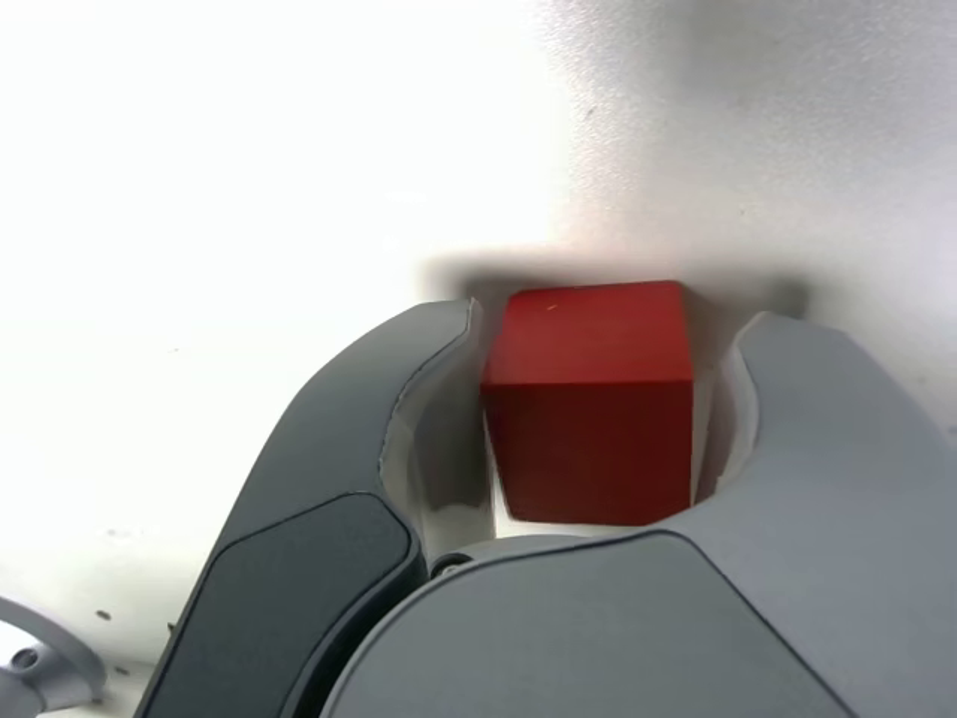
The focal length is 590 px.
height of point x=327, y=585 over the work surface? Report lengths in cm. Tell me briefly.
It's 9.5 cm up.

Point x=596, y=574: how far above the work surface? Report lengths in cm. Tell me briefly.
It's 9.2 cm up.

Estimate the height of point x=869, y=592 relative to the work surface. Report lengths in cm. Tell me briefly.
It's 9.0 cm up.

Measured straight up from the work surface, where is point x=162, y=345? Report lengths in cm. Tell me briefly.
Its height is 0.0 cm.

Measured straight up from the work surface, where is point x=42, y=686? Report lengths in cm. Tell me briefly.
Its height is 2.1 cm.

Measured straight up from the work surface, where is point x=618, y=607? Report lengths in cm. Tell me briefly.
It's 9.5 cm up.

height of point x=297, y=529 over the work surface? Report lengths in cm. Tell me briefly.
It's 8.8 cm up.

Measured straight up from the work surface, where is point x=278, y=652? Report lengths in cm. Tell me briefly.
It's 10.3 cm up.

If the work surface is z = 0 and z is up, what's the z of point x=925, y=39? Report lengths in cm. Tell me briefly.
It's 0.0 cm up.

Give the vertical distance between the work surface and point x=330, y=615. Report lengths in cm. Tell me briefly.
Its height is 9.8 cm.

